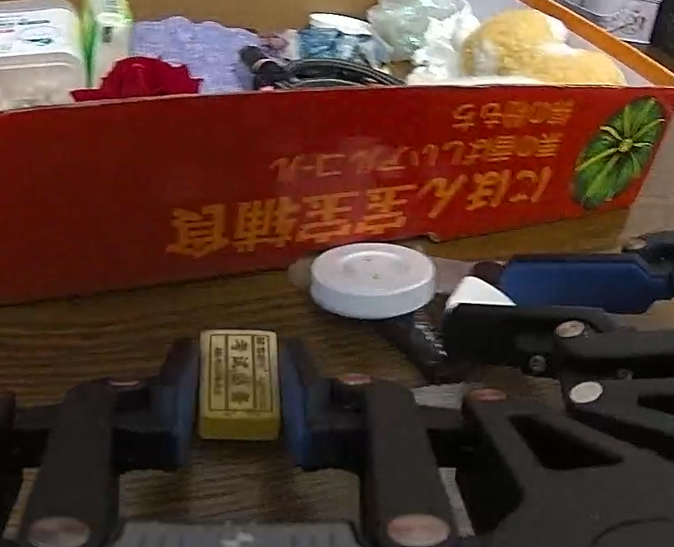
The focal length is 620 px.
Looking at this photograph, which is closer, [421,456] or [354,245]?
[421,456]

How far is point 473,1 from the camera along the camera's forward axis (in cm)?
36.2

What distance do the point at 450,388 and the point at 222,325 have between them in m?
0.072

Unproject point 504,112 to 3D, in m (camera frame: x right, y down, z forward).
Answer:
(0.059, -0.054, 0.203)

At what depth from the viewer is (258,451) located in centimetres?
15.7

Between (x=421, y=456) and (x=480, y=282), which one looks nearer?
(x=421, y=456)

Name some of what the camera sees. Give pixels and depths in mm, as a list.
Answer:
- yellow eraser (238, 383): 137 mm
- red cardboard box (243, 177): 176 mm

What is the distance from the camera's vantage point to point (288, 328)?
19.3cm

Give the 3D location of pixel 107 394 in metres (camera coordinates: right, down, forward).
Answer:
(-0.036, 0.020, 0.093)

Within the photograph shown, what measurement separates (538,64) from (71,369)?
23.6 centimetres

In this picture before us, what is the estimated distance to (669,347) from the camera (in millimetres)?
118

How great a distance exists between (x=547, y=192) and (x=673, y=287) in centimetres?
9.5

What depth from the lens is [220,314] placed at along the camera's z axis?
0.631 ft

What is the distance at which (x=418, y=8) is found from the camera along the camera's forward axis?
347mm

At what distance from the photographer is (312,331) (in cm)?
19.4

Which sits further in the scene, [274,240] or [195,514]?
[274,240]

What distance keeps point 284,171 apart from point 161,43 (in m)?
0.179

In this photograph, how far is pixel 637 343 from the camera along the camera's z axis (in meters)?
0.125
